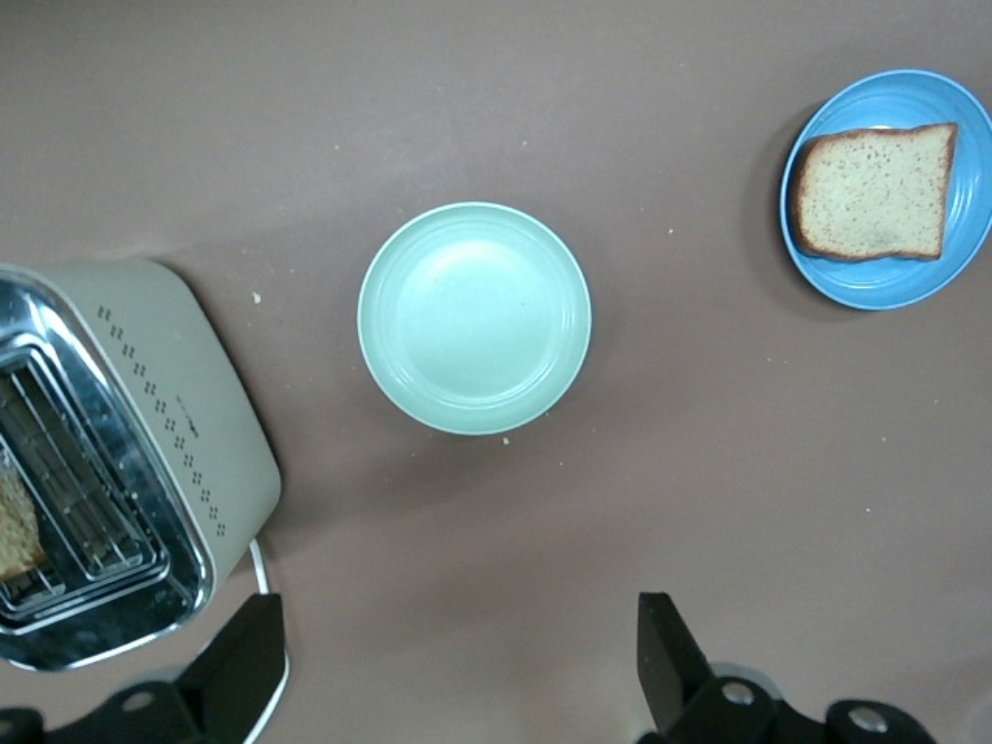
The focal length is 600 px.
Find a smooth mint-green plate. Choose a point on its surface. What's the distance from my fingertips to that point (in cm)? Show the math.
Where the fingertips would meet: at (463, 605), depth ≈ 16.4 cm
Smooth mint-green plate: at (473, 301), depth ≈ 52.6 cm
Ahead = object depth − fingertip depth = 52.6 − 16.4 = 36.2 cm
Right of the fingertips ≈ -1.3 cm
Down from the fingertips ≈ -13.0 cm
Distance = √(ahead² + right² + down²) = √(36.2² + (-1.3)² + (-13.0)²) = 38.5 cm
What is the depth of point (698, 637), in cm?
62.3
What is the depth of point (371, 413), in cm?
54.7
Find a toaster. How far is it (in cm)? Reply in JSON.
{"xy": [135, 453], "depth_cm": 35.8}
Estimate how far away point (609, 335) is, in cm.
54.6
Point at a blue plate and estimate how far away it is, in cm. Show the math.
Position in the image: (901, 99)
Edge pixels: (885, 72), (885, 309)
Size in pixels = 309 − 72 = 237 px
Actual size ≈ 19.7 cm
Depth = focal length × actual size ÷ size in pixels = 600 × 19.7 ÷ 237 = 49.9 cm
